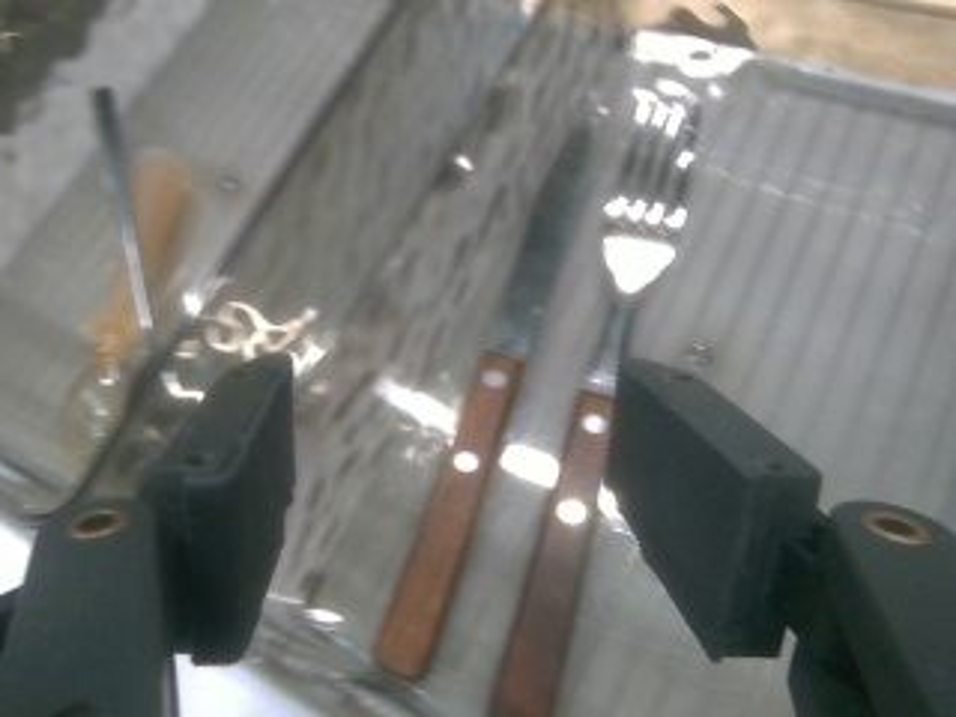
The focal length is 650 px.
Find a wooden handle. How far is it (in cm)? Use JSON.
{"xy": [434, 560], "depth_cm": 19.4}
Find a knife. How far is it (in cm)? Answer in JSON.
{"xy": [413, 622], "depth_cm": 18.7}
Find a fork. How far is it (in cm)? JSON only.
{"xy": [646, 213], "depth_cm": 22.8}
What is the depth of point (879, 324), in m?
0.200
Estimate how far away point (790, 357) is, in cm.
20.1
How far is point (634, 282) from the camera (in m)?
0.219
